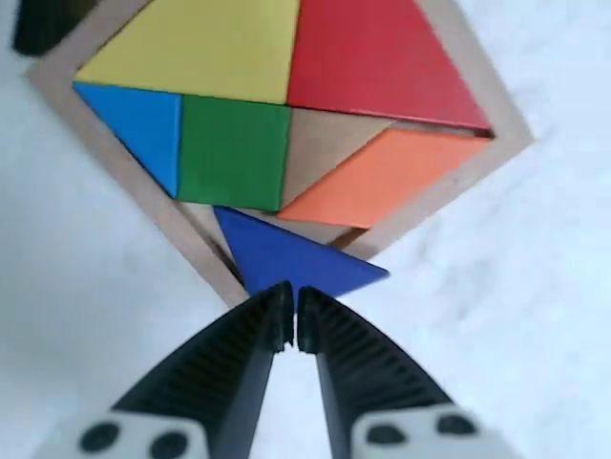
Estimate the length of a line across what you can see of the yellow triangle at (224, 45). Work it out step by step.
Physical size ≈ 5.8 cm
Edge pixels: (117, 35), (291, 52)
Size in pixels = sqrt((291 - 117)^2 + (52 - 35)^2) = 175 px
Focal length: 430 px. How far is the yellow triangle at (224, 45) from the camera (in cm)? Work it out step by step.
Distance = focal length * physical size / size in pixels = 430 * 5.8 / 175 = 14.3 cm
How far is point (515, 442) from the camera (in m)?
0.201
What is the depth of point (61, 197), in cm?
16.7
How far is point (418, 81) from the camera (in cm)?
15.4
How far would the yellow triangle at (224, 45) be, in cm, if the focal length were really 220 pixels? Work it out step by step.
Distance = focal length * physical size / size in pixels = 220 * 5.8 / 175 = 7.3 cm
